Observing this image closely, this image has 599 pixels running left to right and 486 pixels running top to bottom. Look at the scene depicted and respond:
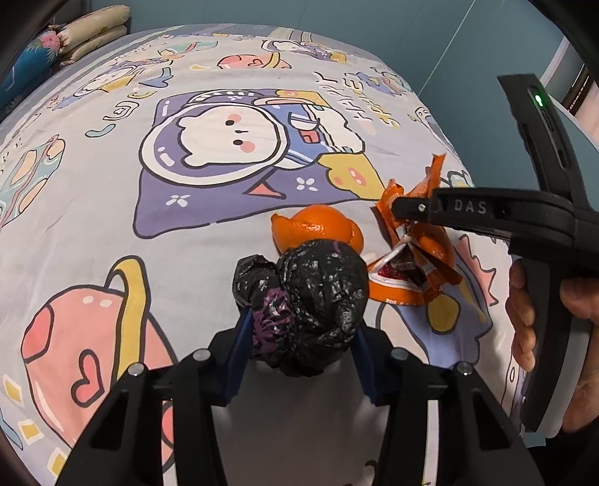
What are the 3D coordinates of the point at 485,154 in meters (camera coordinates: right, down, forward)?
(0.752, -0.404, 0.636)

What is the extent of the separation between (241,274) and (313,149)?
0.574 feet

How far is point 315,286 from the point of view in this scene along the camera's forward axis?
0.105 meters

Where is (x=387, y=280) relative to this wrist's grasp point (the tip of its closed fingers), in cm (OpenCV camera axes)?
(7.0, -1.4, 4.2)

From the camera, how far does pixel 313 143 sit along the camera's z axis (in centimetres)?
24.0

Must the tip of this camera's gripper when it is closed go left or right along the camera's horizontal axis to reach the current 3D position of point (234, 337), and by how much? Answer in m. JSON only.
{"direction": "left", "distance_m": 0.027}

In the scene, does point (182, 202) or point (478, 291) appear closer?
point (182, 202)

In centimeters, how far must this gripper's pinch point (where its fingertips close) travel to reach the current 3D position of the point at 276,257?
4.9

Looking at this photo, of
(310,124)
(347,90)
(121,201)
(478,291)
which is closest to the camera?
(121,201)

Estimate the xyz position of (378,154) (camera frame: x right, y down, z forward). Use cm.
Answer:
(10.1, -12.8, 26.4)

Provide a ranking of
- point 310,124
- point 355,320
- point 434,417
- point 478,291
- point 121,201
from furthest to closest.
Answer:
1. point 310,124
2. point 478,291
3. point 121,201
4. point 434,417
5. point 355,320

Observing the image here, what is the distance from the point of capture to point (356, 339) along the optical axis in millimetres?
97

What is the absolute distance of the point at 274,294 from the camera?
11.1 cm

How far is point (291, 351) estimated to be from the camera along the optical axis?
0.345ft

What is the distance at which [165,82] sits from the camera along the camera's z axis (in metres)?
0.257

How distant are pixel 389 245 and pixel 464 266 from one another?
0.111 m

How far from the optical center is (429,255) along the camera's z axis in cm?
15.0

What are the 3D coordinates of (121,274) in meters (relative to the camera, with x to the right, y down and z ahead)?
(-0.127, 0.014, 0.128)

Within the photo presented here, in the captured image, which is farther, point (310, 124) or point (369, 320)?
point (310, 124)

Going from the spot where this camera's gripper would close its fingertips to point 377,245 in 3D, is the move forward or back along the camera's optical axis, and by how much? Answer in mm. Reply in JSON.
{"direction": "forward", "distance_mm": 63}

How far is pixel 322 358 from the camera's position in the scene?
0.329ft

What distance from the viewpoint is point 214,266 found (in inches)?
5.87

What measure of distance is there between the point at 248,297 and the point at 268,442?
9.1cm

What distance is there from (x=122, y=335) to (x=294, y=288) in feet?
0.386

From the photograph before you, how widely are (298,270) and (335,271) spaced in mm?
18

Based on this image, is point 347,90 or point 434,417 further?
point 347,90

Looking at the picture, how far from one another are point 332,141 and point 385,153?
0.078 meters
